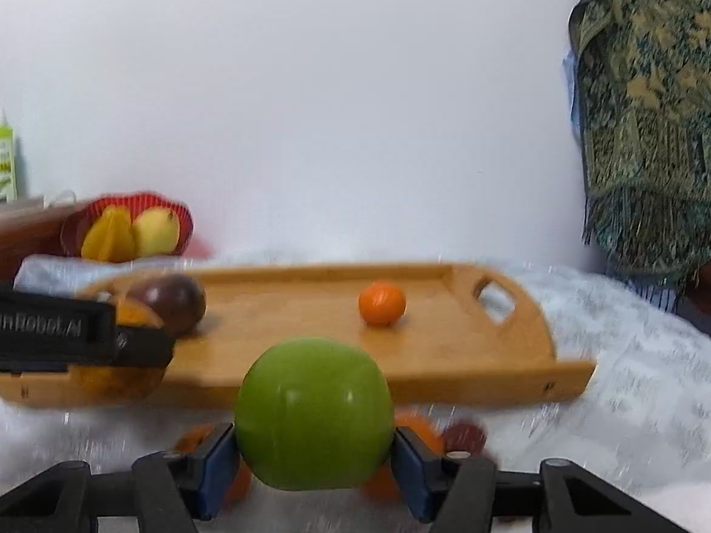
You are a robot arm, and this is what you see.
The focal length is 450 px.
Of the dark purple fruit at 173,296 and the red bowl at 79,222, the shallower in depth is the dark purple fruit.
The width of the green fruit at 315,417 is 4.4 cm.
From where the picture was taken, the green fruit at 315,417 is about 11.2 cm away.
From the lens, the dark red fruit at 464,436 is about 20.1 cm away.
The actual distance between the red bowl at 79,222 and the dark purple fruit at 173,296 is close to 47.0 cm.
